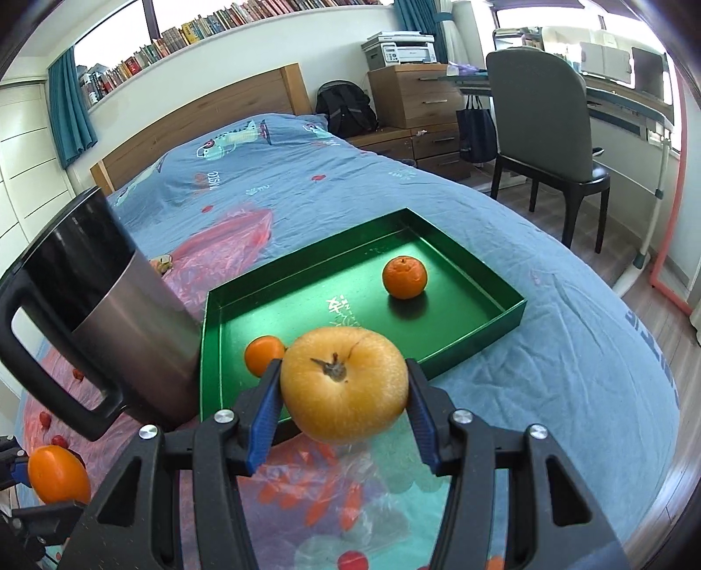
The real-world width of the round orange at column 405, row 278 is close to 45 mm.
In the real scene, the round orange at column 405, row 278 and the green tray at column 327, row 283 are separated by 108 mm, point to point.
In this photo, of the green tray and the round orange at column 405, row 278, the more distant one is the green tray.
